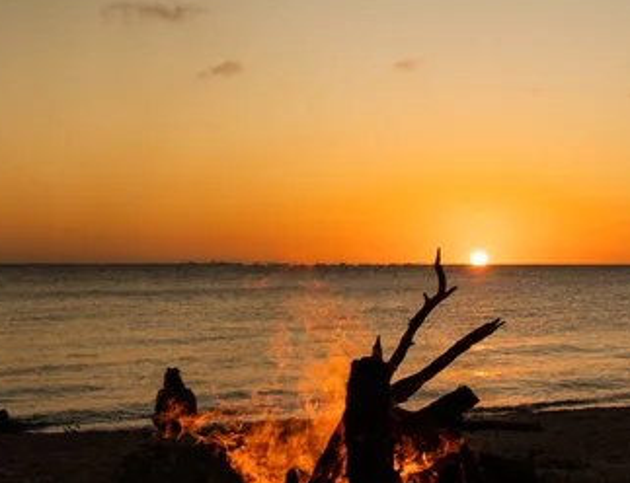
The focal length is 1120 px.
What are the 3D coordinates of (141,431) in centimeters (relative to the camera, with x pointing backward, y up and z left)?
(-2593, -443, 405)

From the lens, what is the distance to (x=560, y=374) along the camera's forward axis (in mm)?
46044

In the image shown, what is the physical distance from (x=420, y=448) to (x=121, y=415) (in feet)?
84.0

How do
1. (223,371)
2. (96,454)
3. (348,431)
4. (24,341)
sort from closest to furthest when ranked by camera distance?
(348,431) → (96,454) → (223,371) → (24,341)

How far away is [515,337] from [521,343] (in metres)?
5.69

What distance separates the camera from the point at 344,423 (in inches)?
326

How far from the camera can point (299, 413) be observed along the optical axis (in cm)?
3096

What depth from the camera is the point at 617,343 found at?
211 feet

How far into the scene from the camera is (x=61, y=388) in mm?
41312

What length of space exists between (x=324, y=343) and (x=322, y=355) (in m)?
9.77

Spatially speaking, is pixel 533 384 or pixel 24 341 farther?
pixel 24 341

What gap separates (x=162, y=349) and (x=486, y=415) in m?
32.4

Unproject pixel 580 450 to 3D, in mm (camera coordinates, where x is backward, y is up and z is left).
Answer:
(-21582, -4023, -5085)

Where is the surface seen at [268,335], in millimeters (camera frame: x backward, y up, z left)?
(-76145, -6431, 3180)

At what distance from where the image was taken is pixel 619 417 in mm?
28101

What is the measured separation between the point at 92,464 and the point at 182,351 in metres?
40.4

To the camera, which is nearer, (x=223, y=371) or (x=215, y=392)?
(x=215, y=392)

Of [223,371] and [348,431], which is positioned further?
[223,371]

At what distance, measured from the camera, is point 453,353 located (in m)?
8.86

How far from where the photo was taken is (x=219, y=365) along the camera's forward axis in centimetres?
5376

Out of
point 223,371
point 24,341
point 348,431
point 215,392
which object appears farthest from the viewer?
point 24,341

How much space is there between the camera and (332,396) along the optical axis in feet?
30.8

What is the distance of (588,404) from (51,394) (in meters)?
18.4
